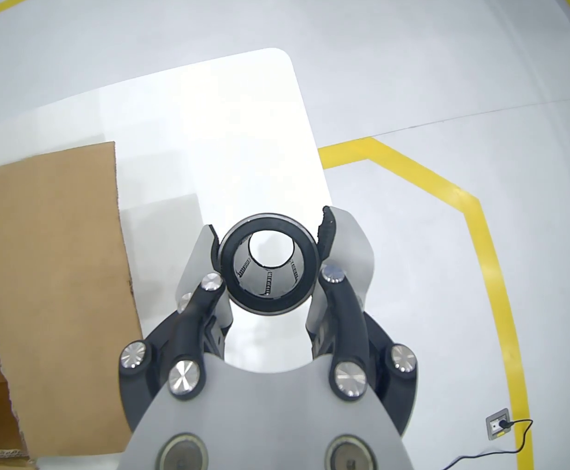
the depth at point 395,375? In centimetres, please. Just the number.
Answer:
6.9
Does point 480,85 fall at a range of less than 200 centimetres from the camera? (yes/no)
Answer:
yes
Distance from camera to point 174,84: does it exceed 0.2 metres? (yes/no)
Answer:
yes
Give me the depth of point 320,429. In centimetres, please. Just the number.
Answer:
5.1
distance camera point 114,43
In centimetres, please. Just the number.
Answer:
91.1
